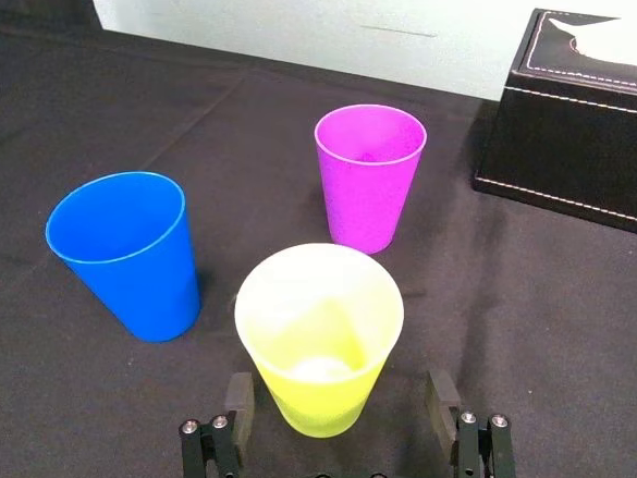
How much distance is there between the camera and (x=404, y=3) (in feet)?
2.110

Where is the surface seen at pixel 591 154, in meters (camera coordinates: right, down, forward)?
(0.177, -0.055, 0.279)

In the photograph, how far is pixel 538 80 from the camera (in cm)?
26.4

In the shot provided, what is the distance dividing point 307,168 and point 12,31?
515mm

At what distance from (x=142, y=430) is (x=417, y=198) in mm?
239

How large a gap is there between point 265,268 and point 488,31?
1.980 ft

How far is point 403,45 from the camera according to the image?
2.244 feet

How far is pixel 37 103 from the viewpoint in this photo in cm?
43.9

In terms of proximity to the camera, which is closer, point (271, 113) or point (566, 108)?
point (566, 108)

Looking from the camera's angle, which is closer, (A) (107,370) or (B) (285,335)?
(B) (285,335)

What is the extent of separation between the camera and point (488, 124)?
400 millimetres

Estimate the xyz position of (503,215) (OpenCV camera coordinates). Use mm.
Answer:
(136, -18, 316)

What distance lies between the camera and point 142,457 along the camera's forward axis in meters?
0.201

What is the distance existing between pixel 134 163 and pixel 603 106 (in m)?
0.345

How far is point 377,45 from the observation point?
27.62 inches

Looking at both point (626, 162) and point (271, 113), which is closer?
point (626, 162)

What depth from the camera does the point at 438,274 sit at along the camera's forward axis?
278mm
